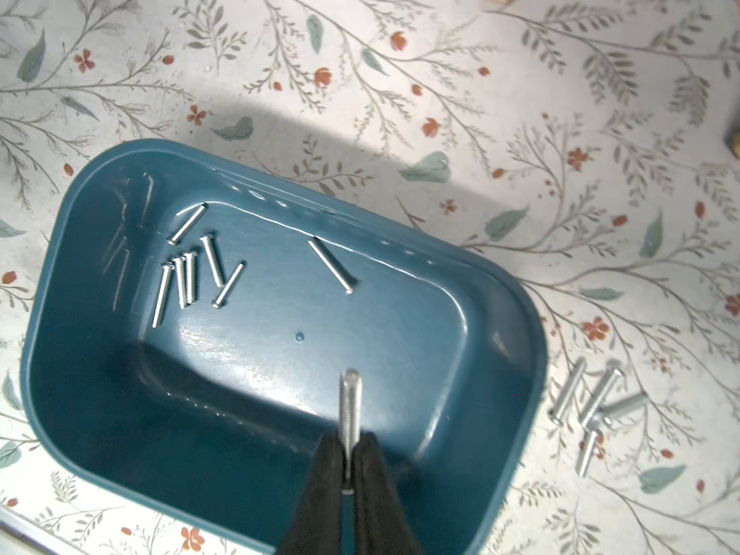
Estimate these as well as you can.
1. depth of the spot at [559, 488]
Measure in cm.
Maybe 22.7 cm.
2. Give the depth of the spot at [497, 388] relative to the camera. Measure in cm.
Maybe 17.8 cm.
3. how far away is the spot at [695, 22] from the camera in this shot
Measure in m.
0.208 m or so.
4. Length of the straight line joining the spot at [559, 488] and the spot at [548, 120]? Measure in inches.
Roughly 9.2 in.
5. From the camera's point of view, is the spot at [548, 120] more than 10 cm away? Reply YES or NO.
YES
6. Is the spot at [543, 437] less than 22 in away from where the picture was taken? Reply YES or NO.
YES
